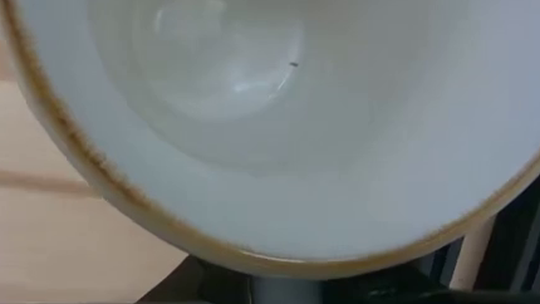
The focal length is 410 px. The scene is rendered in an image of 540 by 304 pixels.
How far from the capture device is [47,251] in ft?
0.568

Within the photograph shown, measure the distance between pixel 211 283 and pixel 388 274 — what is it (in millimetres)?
29

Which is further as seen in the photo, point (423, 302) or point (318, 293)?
point (318, 293)

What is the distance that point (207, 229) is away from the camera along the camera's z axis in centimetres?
6.7

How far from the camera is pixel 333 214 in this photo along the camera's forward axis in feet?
0.269

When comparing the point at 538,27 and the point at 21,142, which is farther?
the point at 21,142

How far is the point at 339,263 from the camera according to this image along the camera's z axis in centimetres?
6.8

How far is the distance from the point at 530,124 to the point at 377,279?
1.61 inches

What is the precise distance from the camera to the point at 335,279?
0.076m

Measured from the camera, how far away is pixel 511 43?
0.087 metres

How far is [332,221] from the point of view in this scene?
8.0 centimetres

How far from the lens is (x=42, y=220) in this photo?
0.169m

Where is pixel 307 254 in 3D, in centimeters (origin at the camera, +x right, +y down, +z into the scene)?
(0.6, 1.7, 6.9)

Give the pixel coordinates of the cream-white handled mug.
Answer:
(303, 69)

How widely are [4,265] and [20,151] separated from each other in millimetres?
53

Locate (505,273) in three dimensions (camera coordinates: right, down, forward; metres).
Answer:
(0.120, 0.062, 0.221)

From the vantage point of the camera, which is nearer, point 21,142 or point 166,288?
point 166,288
